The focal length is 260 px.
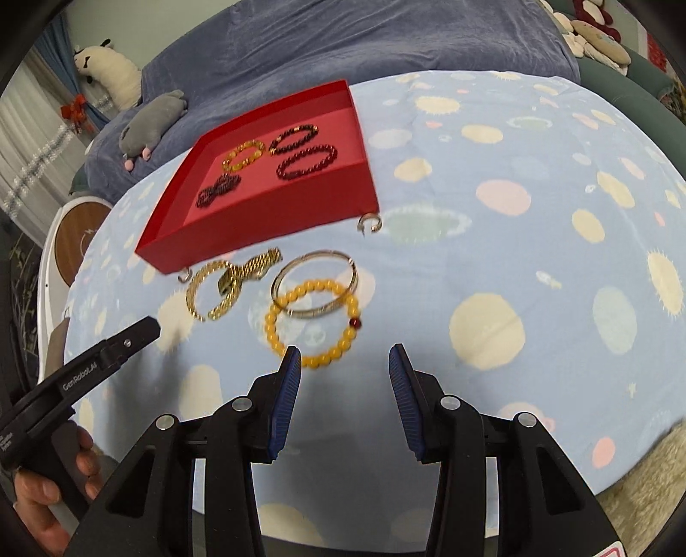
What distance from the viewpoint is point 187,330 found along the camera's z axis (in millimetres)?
200

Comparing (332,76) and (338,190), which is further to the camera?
(332,76)

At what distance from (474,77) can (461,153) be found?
284 mm

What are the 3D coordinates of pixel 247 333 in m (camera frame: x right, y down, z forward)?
(-0.070, 0.032, 0.181)

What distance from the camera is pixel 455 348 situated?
13.8 centimetres

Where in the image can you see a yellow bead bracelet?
(315, 321)

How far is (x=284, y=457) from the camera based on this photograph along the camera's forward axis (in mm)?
131

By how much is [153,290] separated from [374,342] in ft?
0.834

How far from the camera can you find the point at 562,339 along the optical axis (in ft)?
0.384

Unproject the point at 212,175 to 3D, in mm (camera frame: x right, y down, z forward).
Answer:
(-195, -166, 331)

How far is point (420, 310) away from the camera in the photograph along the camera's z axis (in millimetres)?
154

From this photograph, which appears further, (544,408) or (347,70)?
(347,70)

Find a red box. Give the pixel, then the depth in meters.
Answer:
(257,231), 0.208 meters

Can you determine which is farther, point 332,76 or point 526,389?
point 332,76

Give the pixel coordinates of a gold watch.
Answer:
(231,282)

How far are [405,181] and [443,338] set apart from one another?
0.140 m

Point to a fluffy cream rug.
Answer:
[643,484]

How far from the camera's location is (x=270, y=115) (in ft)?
1.051

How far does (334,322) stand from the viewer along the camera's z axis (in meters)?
0.166

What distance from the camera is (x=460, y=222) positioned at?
0.580 ft

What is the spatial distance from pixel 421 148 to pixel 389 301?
0.559ft
